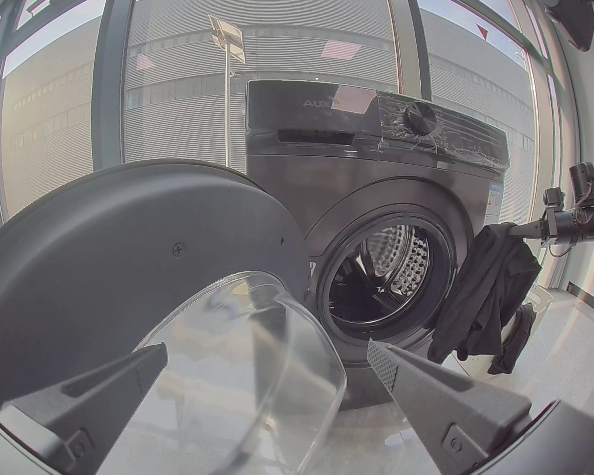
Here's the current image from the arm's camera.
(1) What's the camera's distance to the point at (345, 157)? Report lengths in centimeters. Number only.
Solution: 33.2
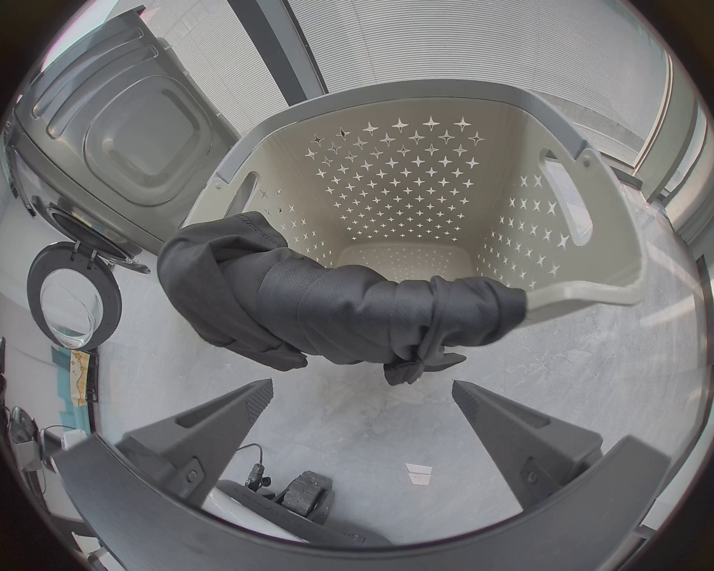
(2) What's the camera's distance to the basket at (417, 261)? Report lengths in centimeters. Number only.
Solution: 44.8
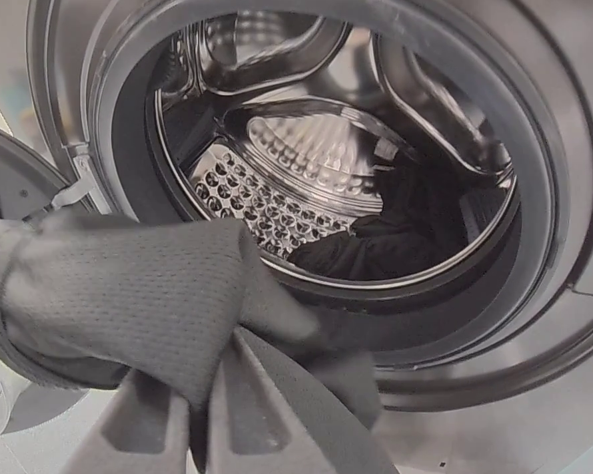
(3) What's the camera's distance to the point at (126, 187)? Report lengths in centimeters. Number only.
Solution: 27.2
